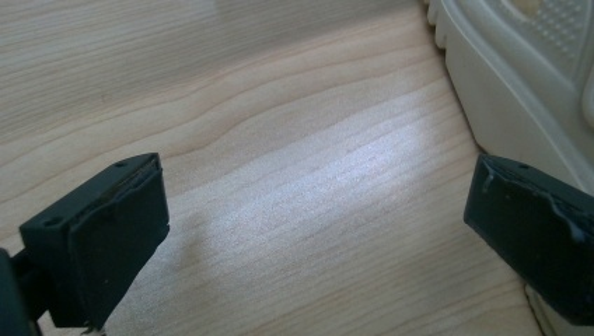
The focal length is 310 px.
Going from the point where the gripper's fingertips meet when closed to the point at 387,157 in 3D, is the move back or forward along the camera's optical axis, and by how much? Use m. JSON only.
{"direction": "forward", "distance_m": 0.022}

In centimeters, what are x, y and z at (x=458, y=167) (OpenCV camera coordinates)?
(6.9, 0.0, 12.9)

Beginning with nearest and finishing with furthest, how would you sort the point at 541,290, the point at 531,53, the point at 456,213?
the point at 541,290 → the point at 531,53 → the point at 456,213

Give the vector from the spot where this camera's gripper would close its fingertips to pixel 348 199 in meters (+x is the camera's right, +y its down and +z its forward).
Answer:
(0.015, 0.017, 0.013)

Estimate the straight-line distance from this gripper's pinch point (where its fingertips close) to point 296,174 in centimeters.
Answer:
1.9

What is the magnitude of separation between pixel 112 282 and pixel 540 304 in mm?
131

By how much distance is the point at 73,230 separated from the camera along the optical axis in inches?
2.22

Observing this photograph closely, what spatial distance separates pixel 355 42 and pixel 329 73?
0.025m

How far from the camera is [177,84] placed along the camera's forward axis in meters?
0.139

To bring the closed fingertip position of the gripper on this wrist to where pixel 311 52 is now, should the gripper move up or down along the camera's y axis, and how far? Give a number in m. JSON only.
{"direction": "up", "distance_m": 0.053}

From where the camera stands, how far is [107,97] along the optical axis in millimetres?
135

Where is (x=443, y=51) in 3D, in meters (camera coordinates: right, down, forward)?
(0.076, -0.061, 0.157)

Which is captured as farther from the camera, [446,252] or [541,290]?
[446,252]

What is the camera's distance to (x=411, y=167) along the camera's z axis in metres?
0.128

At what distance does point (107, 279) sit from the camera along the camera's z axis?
65 mm

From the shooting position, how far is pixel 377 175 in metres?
0.126

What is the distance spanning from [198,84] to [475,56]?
0.388 feet

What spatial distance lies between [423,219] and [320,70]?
0.082 meters

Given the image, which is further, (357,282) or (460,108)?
(460,108)

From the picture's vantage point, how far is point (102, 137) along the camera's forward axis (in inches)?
4.96

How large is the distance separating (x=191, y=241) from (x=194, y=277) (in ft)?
0.042

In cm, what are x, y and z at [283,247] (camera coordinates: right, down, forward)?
(-0.5, 2.9, 11.2)

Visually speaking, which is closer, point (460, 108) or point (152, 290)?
point (152, 290)

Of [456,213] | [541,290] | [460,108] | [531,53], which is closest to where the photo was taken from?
[541,290]

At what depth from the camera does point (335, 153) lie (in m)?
0.129

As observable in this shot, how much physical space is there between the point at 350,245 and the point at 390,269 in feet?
0.053

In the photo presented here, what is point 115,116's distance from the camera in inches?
5.14
